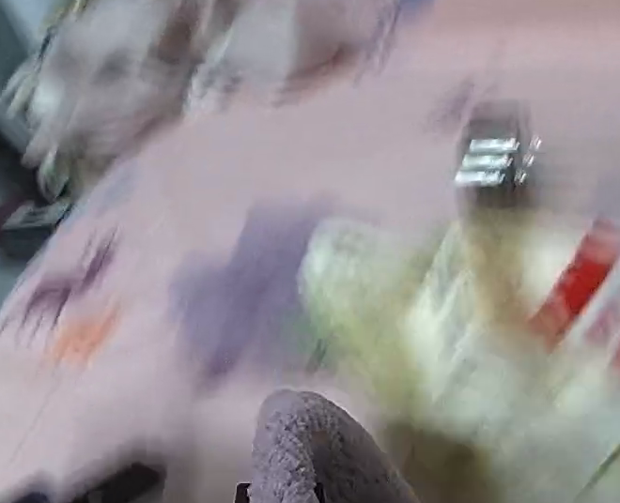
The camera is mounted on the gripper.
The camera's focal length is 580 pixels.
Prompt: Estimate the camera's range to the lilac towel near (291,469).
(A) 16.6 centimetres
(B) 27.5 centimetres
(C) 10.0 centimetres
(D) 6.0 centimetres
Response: C

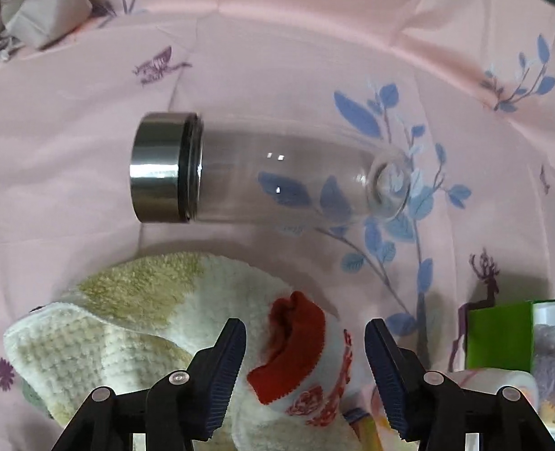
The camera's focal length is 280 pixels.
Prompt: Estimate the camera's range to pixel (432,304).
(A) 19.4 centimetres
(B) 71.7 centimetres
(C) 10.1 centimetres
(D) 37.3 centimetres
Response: A

